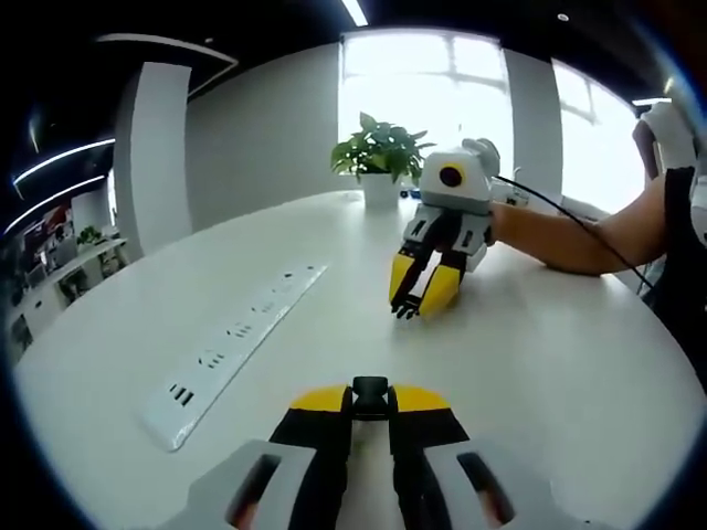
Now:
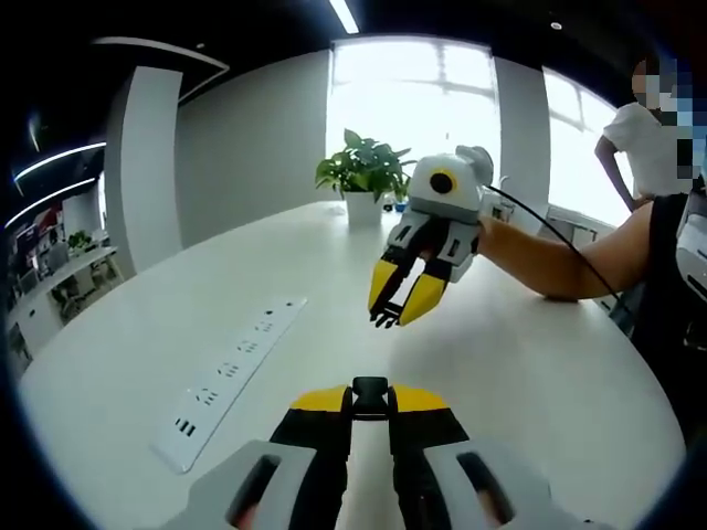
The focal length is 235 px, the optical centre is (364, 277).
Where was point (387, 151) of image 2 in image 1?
[403, 134]
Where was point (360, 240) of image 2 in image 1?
[378, 222]
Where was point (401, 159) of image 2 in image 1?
[418, 142]
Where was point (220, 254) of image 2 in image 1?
[233, 233]
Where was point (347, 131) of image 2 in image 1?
[363, 115]
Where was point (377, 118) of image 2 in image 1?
[389, 109]
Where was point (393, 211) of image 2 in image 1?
[409, 198]
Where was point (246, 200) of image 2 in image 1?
[259, 191]
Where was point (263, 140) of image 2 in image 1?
[275, 132]
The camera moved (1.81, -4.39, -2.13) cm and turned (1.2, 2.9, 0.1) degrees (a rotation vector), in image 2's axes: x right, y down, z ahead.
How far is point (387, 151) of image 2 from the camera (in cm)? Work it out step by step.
In image 1: (403, 134)
Lens distortion: too large to triangulate
Depth ≈ 76.2 cm
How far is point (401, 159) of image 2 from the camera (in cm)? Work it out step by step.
In image 1: (418, 142)
Lens distortion: too large to triangulate
Depth ≈ 79.9 cm
